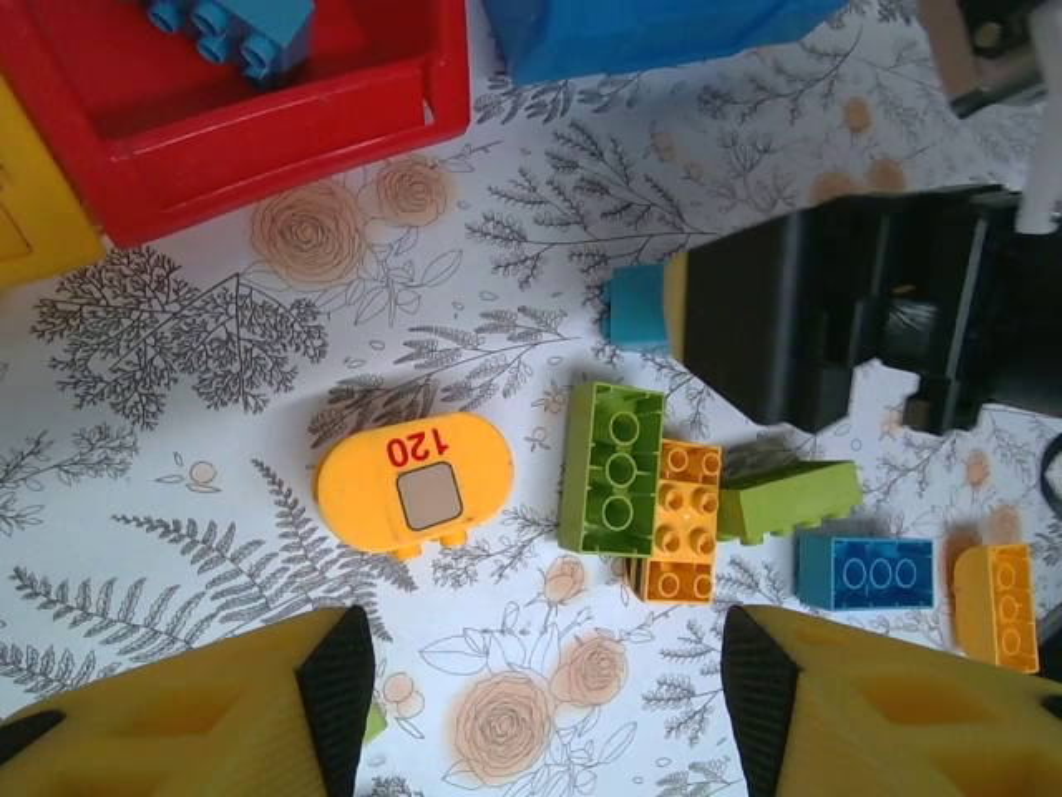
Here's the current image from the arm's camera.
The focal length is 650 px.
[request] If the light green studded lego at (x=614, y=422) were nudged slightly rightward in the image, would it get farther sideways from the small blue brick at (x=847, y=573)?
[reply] No.
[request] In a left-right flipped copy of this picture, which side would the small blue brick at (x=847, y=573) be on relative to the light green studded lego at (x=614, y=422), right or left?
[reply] Left.
